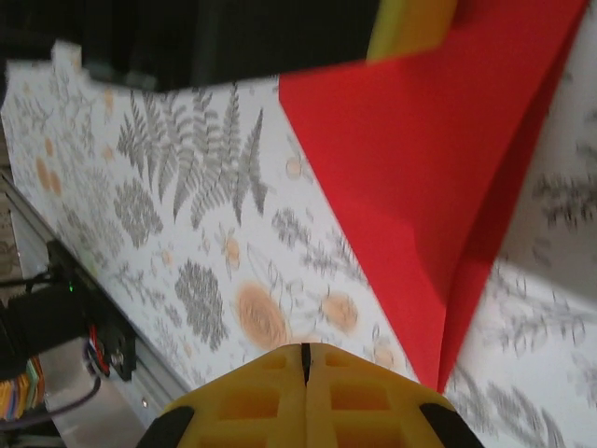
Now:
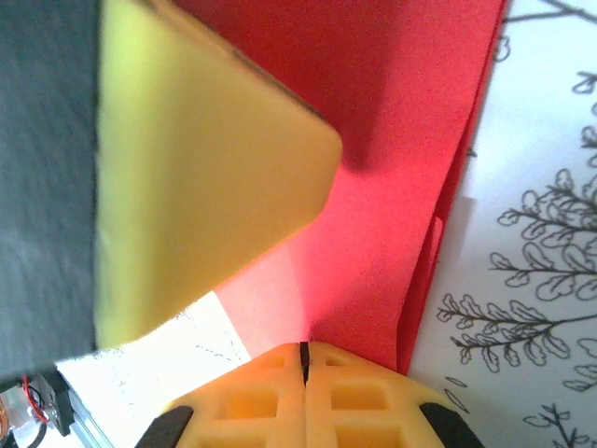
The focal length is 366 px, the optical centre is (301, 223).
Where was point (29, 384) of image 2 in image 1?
[96, 333]
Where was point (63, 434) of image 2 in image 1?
[125, 379]
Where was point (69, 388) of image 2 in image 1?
[137, 336]
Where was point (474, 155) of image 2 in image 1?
[571, 78]
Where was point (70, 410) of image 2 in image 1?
[134, 356]
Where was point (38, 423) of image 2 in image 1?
[94, 376]
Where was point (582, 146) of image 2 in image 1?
out of view
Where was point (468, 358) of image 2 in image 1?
[554, 223]
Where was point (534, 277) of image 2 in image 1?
out of view
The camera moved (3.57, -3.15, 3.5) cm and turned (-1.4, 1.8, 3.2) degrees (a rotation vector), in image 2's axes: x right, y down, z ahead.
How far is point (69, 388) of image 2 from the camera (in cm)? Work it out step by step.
Same point in image 1: (137, 336)
Lens distortion: small
With the camera's turn undone = (137, 336) rotated by (1.4, -1.8, -3.2) degrees = (131, 337)
Disparity in x = 131 - 69 = 62 px
Pixels from centre = 131 - 301 = -170 px
Depth = (focal length × move right - pixels from centre × move ahead) / disparity = (366 × 3.57 - (-170) × 3.5) / 62 = (1306.62 - (-595)) / 62 = 1901.62 / 62 = 30.7 cm
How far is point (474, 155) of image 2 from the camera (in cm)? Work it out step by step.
Same point in image 1: (571, 78)
Lens distortion: small
With the camera's turn undone = (571, 78) rotated by (1.4, -1.8, -3.2) degrees = (548, 56)
Disparity in y = 56 - 155 = -99 px
Pixels from centre = 56 - 223 = -167 px
Depth = (focal length × move down - pixels from centre × move ahead) / disparity = (366 × (-3.15) - (-167) × 3.5) / (-99) = (-1152.9 - (-584.5)) / (-99) = -568.4 / (-99) = 5.7 cm
